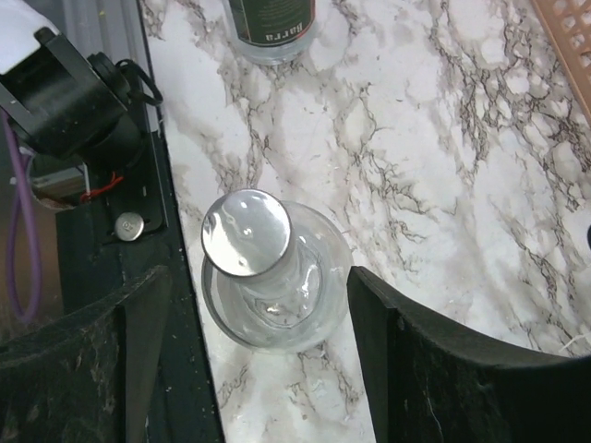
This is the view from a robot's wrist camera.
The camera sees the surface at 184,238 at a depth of 38.6 cm.
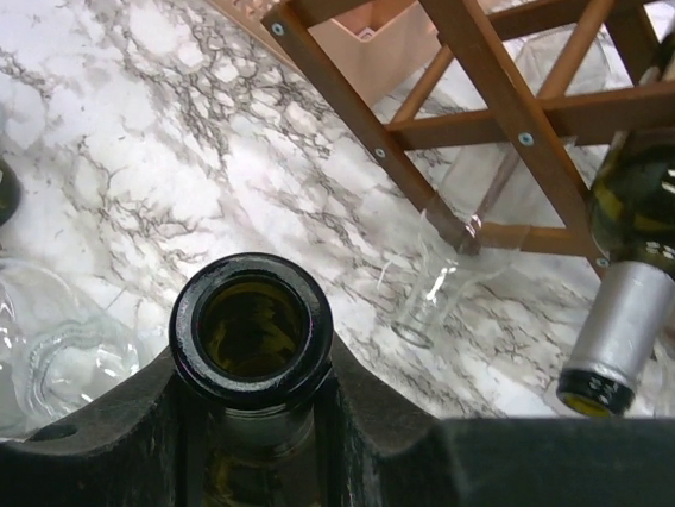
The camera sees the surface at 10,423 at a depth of 25.6 cm.
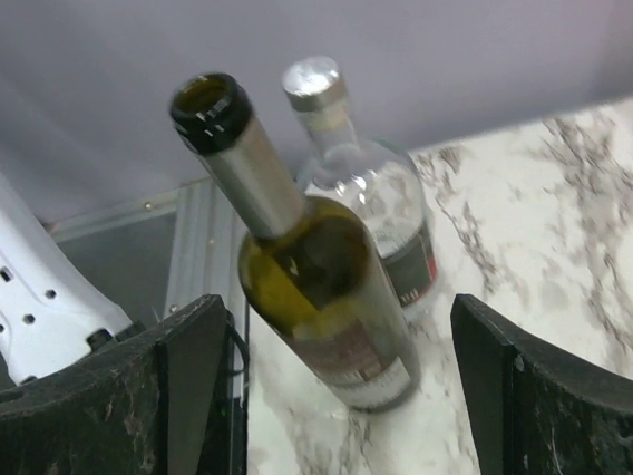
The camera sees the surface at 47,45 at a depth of 46.0 cm.
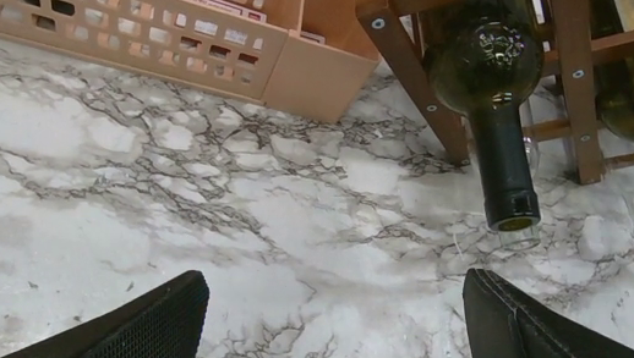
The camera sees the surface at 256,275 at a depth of 38.3 cm.
